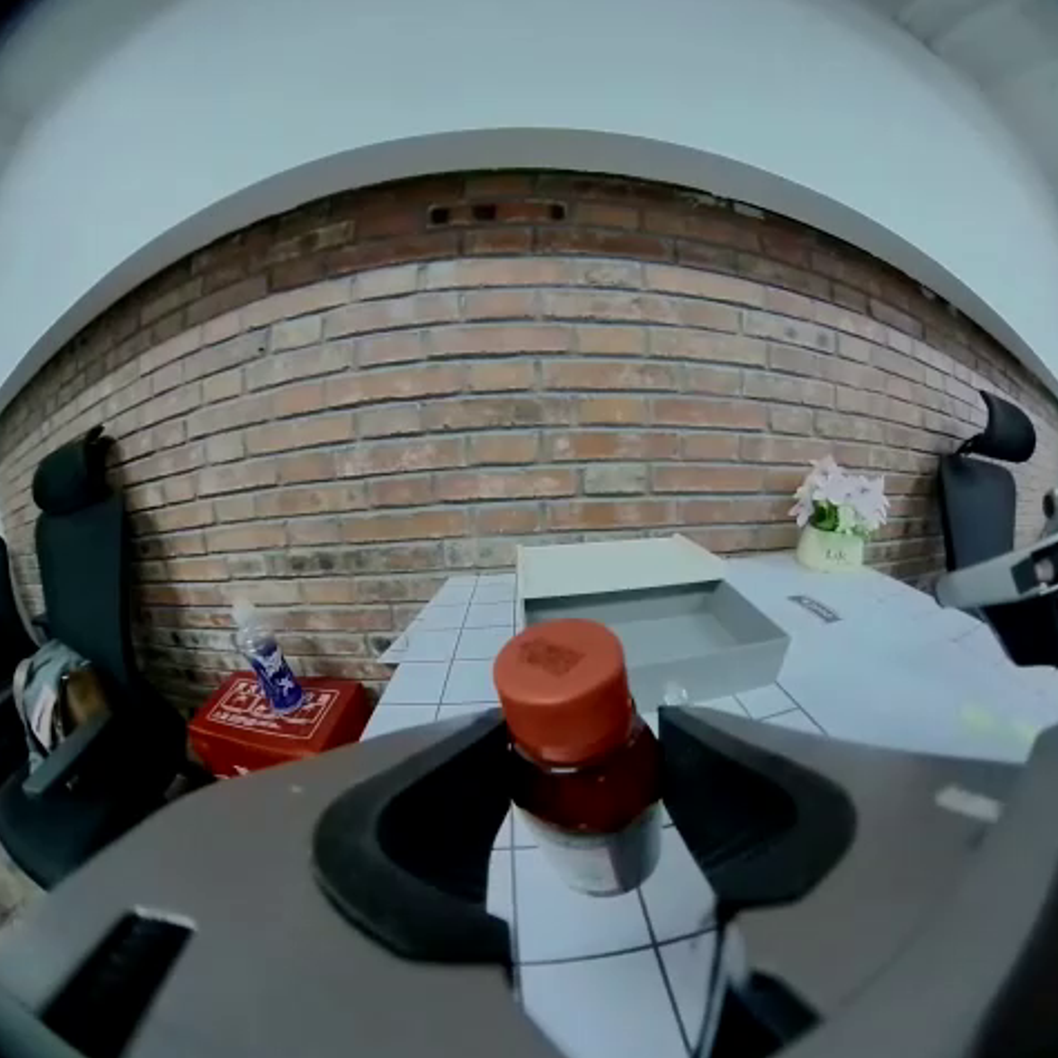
Query: Would you mind estimating how wide the red cap at pixel 561,684 is in m? Tell me briefly.
Result: Looks like 0.027m.
Query: Estimate the true distance between the grey box at pixel 695,637 and the small bottle at pixel 581,746. Answer in m. Tell me briefly.
Result: Just about 0.338m.
Query: Where along the depth axis is the grey box at pixel 695,637, counting from the camera in m? Answer in a sentence.
Result: Its depth is about 0.369m.
Query: Tell me how far into the scene the red cap at pixel 561,684 sits, measured from the camera. Answer in m. Tell me briefly.
Result: 0.067m from the camera.
